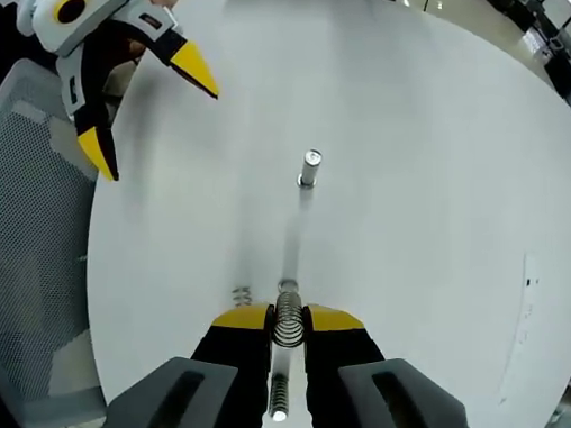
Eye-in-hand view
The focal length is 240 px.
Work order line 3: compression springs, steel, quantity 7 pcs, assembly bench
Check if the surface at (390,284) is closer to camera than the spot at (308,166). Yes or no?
no
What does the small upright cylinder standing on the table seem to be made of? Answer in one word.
Metal
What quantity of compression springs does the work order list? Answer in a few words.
7 pcs
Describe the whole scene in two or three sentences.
A gripper with black and yellow fingers reaches in from the bottom over a white tabletop, with a coiled spring between its fingertips. A small shiny cylinder stands upright near the middle of the table, and another small coil lies beside the gripper. A second gripper with yellow tips is at the upper left, and a grey mesh surface is visible beyond the left edge of the table.
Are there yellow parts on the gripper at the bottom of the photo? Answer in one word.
Yes
